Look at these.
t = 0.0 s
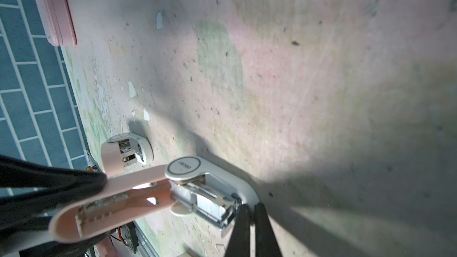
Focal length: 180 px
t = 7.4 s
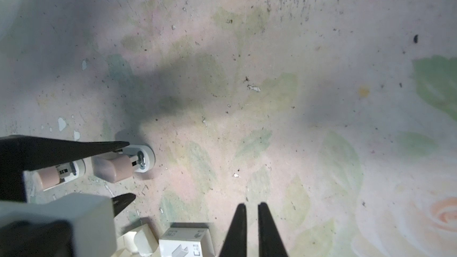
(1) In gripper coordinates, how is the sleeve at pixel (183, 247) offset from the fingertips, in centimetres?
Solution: left: 6.4 cm, down: 10.7 cm, forward: 4.1 cm
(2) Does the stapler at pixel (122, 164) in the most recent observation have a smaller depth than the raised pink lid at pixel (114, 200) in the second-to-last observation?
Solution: no
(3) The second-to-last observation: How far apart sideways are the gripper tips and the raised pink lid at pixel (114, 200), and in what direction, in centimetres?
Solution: left: 7.9 cm
